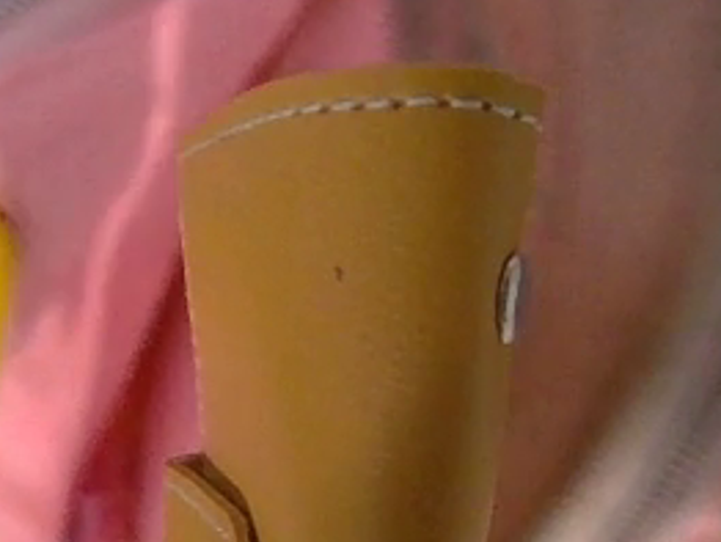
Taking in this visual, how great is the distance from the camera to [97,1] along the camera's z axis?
155mm

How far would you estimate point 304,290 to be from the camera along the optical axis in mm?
87

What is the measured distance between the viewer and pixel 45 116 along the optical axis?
6.85 inches

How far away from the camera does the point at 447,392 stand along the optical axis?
0.08 m

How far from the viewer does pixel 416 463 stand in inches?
3.20

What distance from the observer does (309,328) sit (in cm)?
8.6

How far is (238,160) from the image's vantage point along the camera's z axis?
95 mm

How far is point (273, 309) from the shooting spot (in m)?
0.09

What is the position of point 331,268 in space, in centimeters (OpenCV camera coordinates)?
(-0.2, 0.0, 8.5)

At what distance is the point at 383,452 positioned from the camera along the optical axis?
0.267ft
